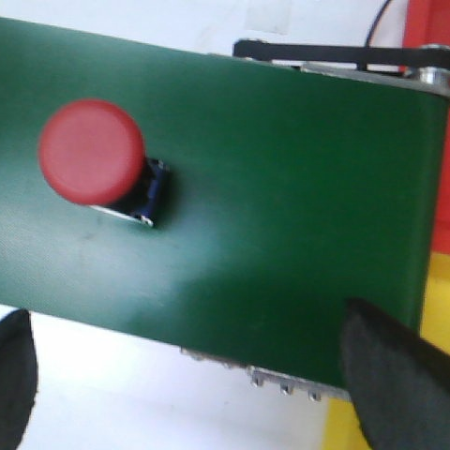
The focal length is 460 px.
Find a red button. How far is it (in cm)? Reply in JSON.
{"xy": [91, 149], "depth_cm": 14.6}
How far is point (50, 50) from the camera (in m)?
0.247
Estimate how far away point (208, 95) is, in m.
0.239
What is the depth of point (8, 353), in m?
0.097
